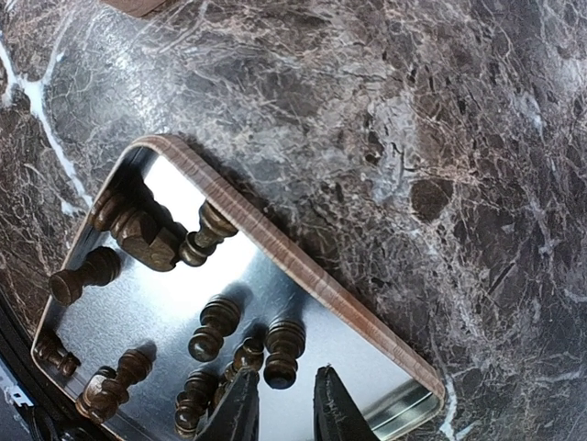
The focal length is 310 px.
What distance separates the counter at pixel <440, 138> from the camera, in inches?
Its depth is about 3.8 in.
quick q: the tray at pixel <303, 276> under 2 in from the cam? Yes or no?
no
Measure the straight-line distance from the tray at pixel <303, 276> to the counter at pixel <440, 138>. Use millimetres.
roughly 67 mm
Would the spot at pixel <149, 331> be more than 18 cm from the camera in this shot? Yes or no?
no
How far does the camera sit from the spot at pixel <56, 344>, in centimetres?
14.5 cm or so.
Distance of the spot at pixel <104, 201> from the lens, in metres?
Roughly 0.098 m.
